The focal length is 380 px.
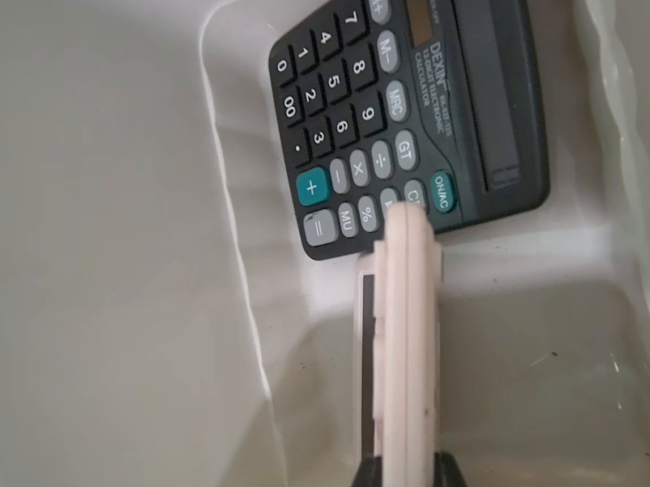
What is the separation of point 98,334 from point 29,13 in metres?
0.111

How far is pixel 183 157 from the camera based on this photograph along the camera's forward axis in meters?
0.205

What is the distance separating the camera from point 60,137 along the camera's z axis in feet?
0.555

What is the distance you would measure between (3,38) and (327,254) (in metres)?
0.143

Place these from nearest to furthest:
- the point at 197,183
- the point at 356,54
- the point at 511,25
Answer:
the point at 511,25
the point at 356,54
the point at 197,183

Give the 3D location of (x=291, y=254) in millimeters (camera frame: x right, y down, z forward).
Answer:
(-18, 6, 237)

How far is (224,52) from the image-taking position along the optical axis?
8.65 inches

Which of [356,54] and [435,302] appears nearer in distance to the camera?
[435,302]

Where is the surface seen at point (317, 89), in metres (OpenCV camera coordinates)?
(-0.002, -0.073, 0.203)

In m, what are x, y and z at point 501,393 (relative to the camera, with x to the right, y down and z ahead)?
(0.087, 0.070, 0.173)

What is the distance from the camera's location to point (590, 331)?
0.481ft

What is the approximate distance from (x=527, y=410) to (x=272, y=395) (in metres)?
0.132

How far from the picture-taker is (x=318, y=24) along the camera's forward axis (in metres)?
0.199

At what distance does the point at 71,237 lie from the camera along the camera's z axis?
163mm

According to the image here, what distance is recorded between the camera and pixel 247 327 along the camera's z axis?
0.695 feet

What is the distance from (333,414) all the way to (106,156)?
17.2cm

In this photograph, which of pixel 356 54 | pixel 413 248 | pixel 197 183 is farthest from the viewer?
pixel 197 183

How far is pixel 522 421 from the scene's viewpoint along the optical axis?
167mm

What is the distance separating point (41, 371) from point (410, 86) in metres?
0.170

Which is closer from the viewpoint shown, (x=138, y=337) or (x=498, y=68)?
(x=498, y=68)

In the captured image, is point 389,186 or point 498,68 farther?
point 389,186

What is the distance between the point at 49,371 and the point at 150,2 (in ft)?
0.485

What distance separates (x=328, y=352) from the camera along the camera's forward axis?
0.788 feet
